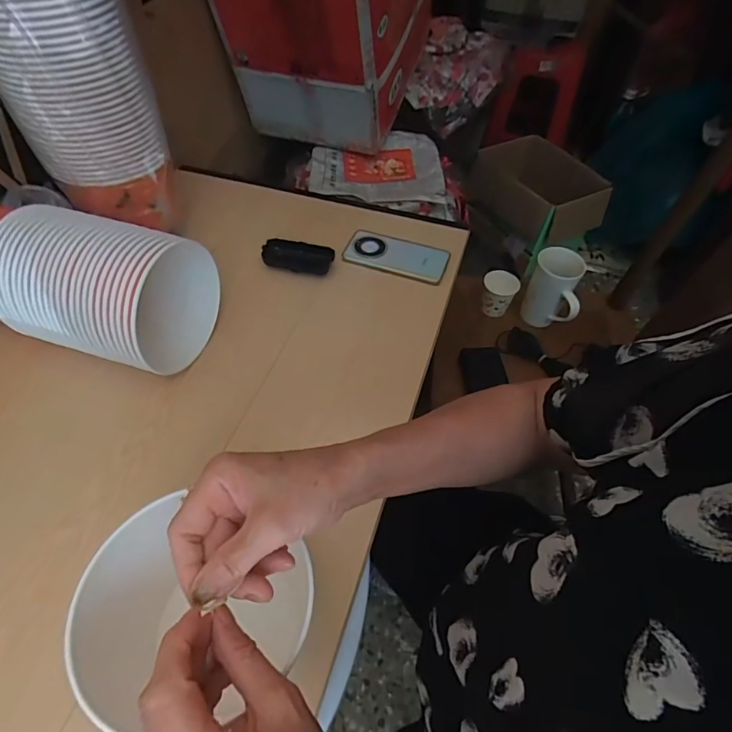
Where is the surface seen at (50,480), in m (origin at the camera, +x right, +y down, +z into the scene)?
(-0.340, 0.123, 0.495)

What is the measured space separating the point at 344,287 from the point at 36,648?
1.791 feet

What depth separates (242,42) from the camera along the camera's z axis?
1013 millimetres

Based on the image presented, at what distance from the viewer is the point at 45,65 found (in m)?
0.50

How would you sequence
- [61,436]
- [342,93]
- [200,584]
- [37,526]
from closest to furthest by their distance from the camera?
[200,584]
[37,526]
[61,436]
[342,93]

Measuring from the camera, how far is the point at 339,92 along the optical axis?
3.505ft

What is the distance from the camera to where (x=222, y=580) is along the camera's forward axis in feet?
0.89

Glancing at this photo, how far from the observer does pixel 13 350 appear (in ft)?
1.83

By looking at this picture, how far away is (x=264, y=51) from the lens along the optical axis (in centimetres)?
101.9

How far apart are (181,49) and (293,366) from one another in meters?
0.80

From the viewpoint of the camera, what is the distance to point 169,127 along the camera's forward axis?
3.589 feet

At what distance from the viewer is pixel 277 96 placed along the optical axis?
1.12 metres

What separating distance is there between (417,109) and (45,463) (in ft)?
4.32

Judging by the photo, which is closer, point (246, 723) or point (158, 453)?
point (246, 723)

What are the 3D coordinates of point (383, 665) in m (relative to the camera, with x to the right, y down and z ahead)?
(0.036, 0.628, 0.964)

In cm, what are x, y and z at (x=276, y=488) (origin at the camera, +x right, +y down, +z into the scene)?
(-5.6, 7.5, 28.4)

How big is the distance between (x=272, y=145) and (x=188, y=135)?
0.23 m

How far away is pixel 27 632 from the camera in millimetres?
420

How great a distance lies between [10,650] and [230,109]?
3.721ft

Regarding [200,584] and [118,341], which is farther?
[118,341]

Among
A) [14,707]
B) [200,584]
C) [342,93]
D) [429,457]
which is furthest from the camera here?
[342,93]

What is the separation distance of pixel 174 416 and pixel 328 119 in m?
0.91

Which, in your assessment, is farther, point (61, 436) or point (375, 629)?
point (375, 629)
